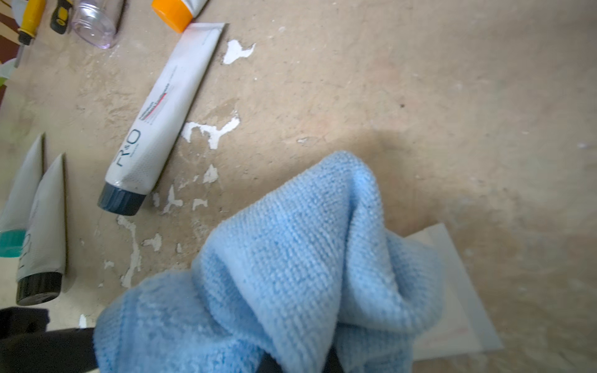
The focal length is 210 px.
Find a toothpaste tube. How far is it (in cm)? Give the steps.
Location: (163, 118)
Opposite edges: (112, 212), (211, 23)
Apparent size = √((211 − 112)² + (212 − 23)²) = 213 px
Physical size ≈ 16.9 cm
Depth = focal length × physical size / apparent size = 210 × 16.9 / 213 = 16.7 cm
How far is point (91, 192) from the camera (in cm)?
22.9
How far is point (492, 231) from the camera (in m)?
0.094
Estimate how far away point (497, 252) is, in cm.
9.3
